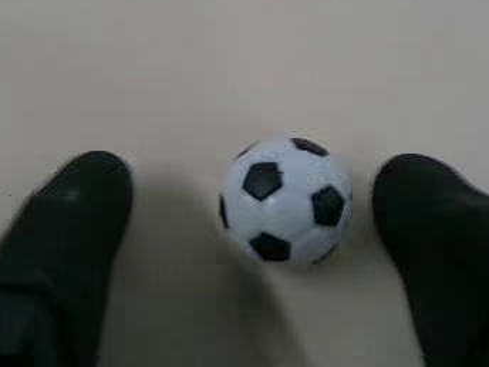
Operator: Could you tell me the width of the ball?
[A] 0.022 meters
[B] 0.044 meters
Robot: A
